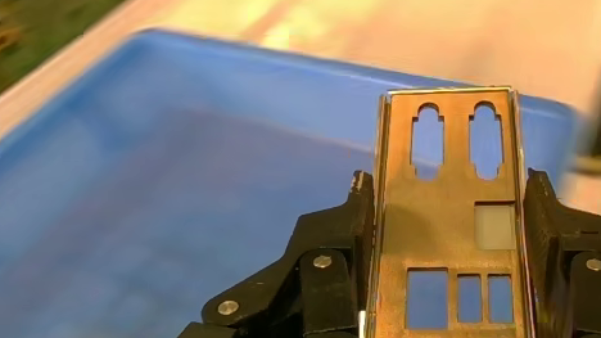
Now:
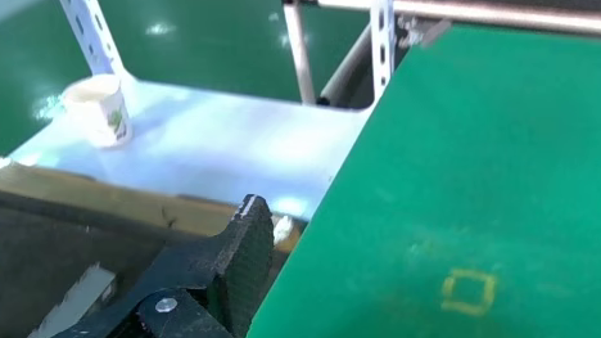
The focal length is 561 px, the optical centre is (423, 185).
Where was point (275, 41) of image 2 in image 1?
hidden
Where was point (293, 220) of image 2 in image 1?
hidden
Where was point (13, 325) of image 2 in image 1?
out of view
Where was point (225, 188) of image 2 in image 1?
hidden
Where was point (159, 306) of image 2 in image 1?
on the gripper
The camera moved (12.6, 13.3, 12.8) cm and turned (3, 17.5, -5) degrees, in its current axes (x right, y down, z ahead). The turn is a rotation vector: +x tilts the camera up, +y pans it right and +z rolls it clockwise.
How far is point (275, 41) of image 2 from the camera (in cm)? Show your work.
In image 1: hidden, so can't triangulate
Estimated depth ~ 239.7 cm
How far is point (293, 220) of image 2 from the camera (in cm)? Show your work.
In image 1: hidden, so can't triangulate
Estimated depth ~ 63.8 cm
